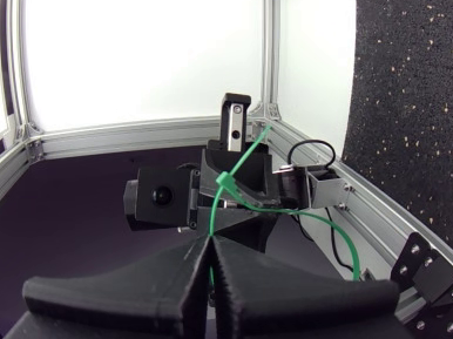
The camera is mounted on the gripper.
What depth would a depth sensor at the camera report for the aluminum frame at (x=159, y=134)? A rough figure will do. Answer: 75cm
